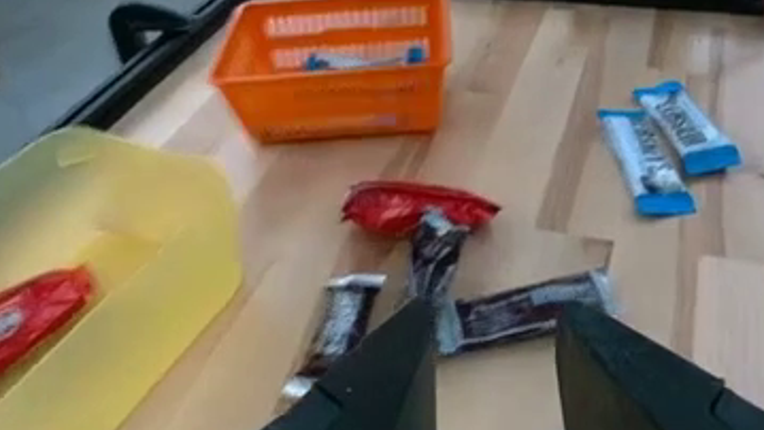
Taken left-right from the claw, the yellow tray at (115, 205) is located 19.4 cm left.
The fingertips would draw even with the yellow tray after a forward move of 27.2 cm.
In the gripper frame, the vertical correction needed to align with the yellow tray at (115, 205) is 7.6 cm down.
